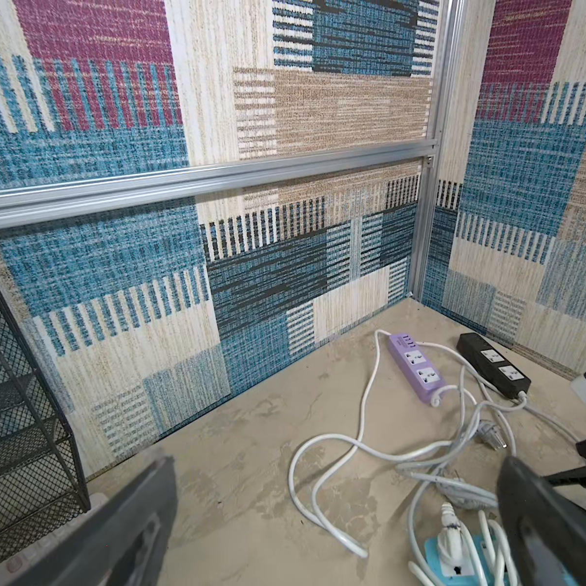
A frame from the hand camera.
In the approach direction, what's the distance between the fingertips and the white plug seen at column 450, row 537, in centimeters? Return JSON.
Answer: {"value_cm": 14.8}
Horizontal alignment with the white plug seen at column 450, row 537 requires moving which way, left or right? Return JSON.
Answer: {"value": "right"}
